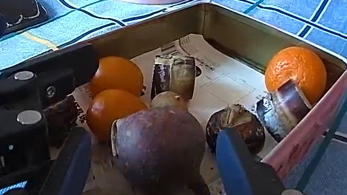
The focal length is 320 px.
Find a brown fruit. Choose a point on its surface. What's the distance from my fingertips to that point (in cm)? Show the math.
Where the fingertips would meet: at (154, 139), depth: about 12.9 cm
Brown fruit: at (155, 151), depth: about 14.3 cm
Ahead = object depth - fingertip depth = 14.3 - 12.9 = 1.4 cm
Right of the fingertips: about 0.1 cm
Down from the fingertips: about 1.0 cm
Distance = sqrt(ahead^2 + right^2 + down^2) = sqrt(1.4^2 + 0.1^2 + 1.0^2) = 1.7 cm
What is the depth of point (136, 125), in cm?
15.2
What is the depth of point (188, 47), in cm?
29.4
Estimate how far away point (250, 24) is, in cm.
26.0
